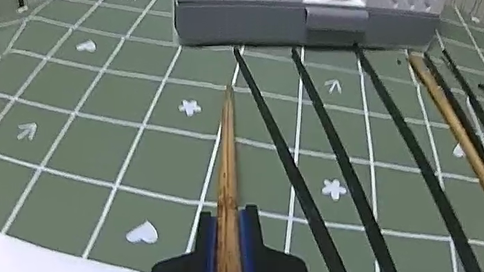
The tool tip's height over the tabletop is 7.1 cm.
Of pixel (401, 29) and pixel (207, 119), pixel (401, 29) is higher.
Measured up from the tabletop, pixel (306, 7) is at 3.9 cm.
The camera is 18.5 cm above the tabletop.
